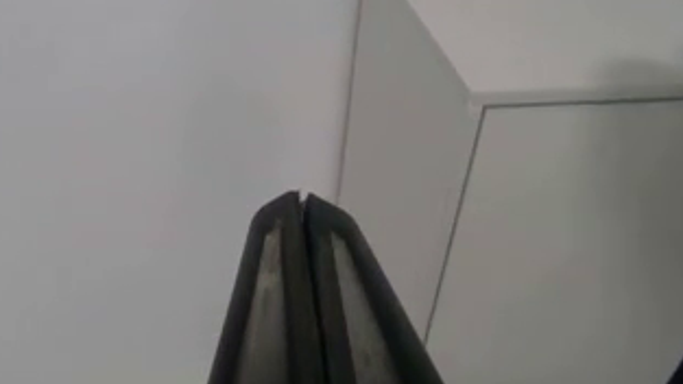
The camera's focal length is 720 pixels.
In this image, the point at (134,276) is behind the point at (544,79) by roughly 34.9 centimeters.
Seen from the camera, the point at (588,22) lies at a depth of 46.4 centimeters.
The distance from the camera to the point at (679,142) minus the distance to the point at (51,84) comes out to -16.8 centimeters.
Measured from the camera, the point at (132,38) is 58.7 centimeters away.
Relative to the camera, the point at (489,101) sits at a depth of 38.9 centimeters.
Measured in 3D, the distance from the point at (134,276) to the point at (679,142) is 53.1 centimeters.
